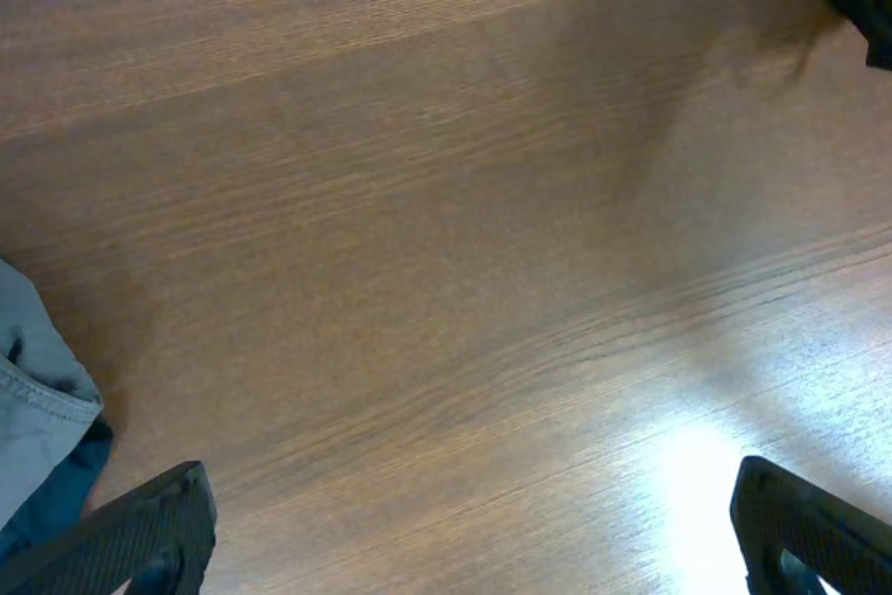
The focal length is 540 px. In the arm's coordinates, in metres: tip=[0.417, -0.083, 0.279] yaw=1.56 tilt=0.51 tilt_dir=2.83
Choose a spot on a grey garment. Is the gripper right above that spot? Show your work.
Grey garment: at (22, 390)
Going straight down, the gripper lands at: (407, 357)
Gap right in the image ≈ -0.207 m
Gap up in the image ≈ -0.013 m
Image right, in the arm's axes = (cos(yaw), sin(yaw)) = (cos(1.56), sin(1.56)) = (0.011, 1.000)
Image up, in the arm's axes = (-sin(yaw), cos(yaw)) = (-1.000, 0.011)
Move = gap right × image right + gap up × image up = -0.207 × (0.011, 1.000) + (-0.013) × (-1.000, 0.011) = (0.011, -0.207) m
Target = tip + move = (0.417, -0.083) + (0.011, -0.207) = (0.428, -0.290) m
Distance to move = √(0.011² + (-0.207)²) = 0.207 m
Lined up (within 0.02 m)? 0.207 ≥ 0.02, so no
